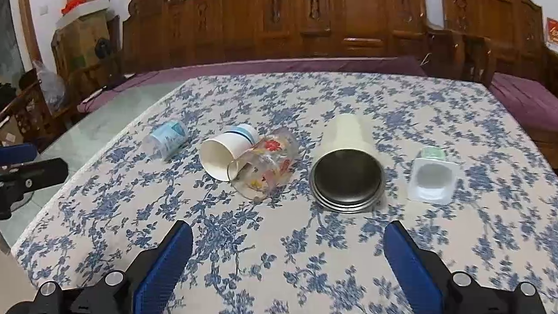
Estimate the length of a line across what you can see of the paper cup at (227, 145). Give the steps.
True size ≈ 9.6 cm
Opposite edges: (208, 173), (242, 124)
Apparent size = √((242 − 208)² + (173 − 124)²) = 60 px
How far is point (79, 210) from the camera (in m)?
0.35
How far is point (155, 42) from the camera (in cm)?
158.5
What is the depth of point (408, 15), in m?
1.11
